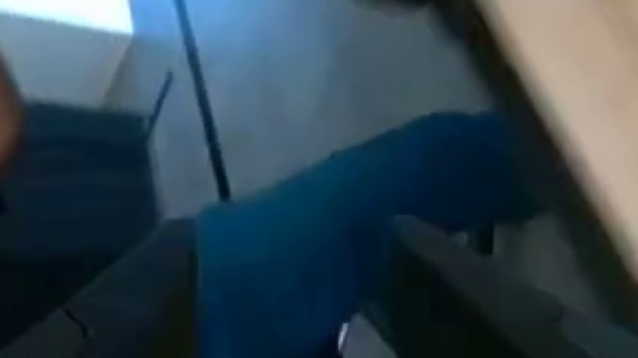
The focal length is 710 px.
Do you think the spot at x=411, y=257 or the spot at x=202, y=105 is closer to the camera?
The spot at x=411, y=257.

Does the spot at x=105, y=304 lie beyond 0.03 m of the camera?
Yes.

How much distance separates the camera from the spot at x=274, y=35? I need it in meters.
2.02 m.

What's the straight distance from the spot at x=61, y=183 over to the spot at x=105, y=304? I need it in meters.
2.45 m.

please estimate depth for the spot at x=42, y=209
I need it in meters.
2.29 m.

